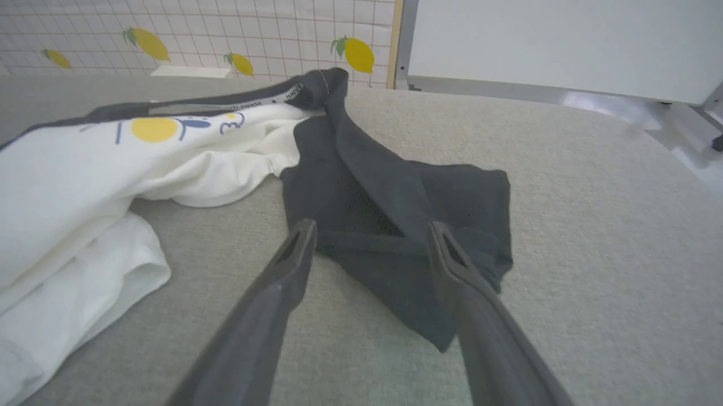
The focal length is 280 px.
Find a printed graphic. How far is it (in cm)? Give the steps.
Pixel: (360, 55)
Opposite edges: (337, 39), (372, 65)
Span in the image = sqrt((372 - 337)^2 + (65 - 39)^2) = 44 px
Real span ≈ 10.7 cm
Distance from the camera = focal length * real span / span in the image = 280 * 10.7 / 44 = 68.1 cm
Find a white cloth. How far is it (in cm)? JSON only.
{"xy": [204, 178], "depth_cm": 17.4}
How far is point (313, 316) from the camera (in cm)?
14.6
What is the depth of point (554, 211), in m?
0.205
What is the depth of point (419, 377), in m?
0.132
